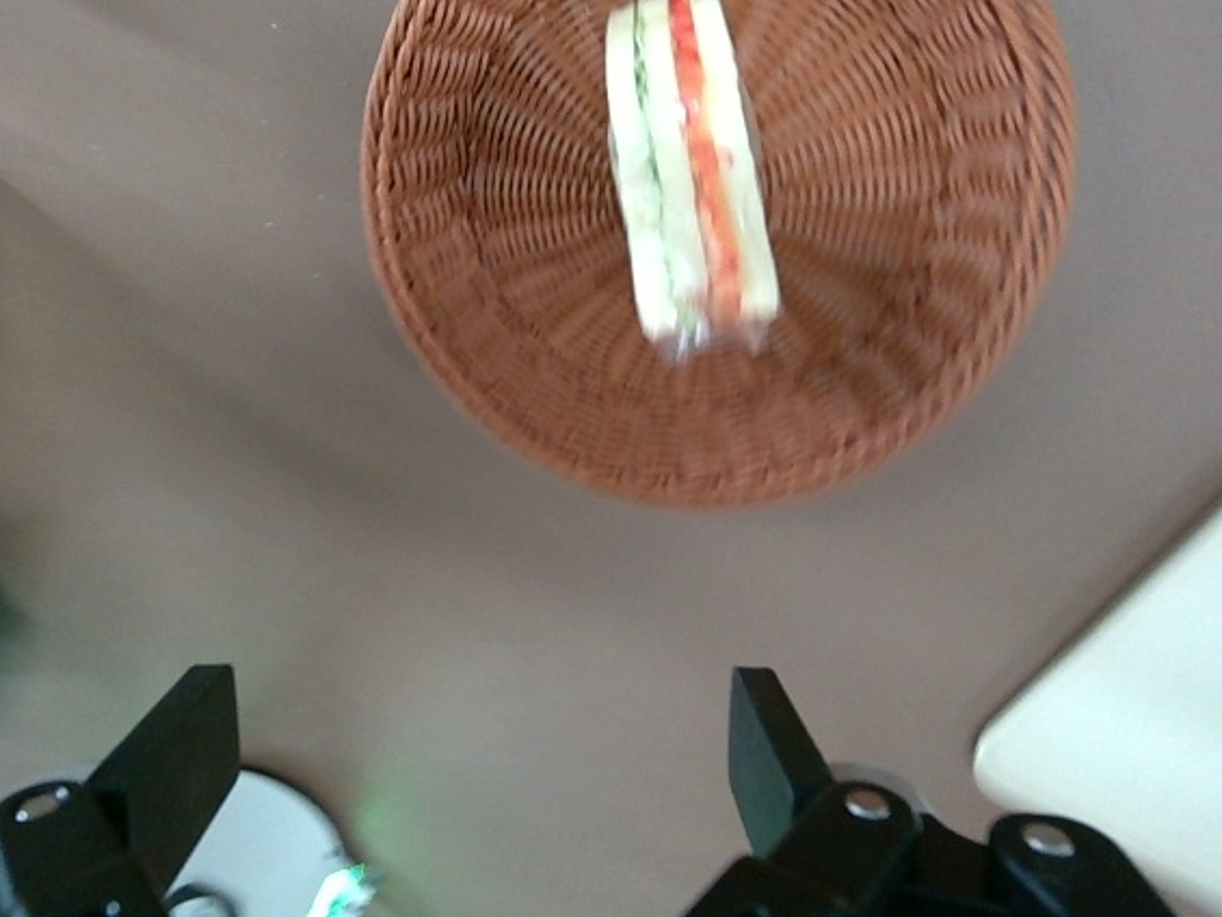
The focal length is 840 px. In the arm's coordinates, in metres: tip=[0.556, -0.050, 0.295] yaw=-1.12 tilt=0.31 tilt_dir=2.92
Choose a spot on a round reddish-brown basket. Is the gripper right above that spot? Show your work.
Round reddish-brown basket: at (885, 7)
Where the gripper would land: (637, 289)
Gap right in the picture ≈ 0.100 m
Gap up in the picture ≈ 0.127 m
Picture right, in the arm's axes = (cos(yaw), sin(yaw)) = (cos(-1.12), sin(-1.12)) = (0.436, -0.900)
Picture up, in the arm's axes = (-sin(yaw), cos(yaw)) = (0.900, 0.436)
Move = gap right · picture right + gap up · picture up = 0.100 · (0.436, -0.900) + 0.127 · (0.900, 0.436) = (0.158, -0.035) m
New position = tip + move = (0.556, -0.050) + (0.158, -0.035) = (0.714, -0.085) m
Distance to move = √(0.158² + (-0.035)²) = 0.162 m
Lined up (within 0.02 m)? 0.162 ≥ 0.02, so no
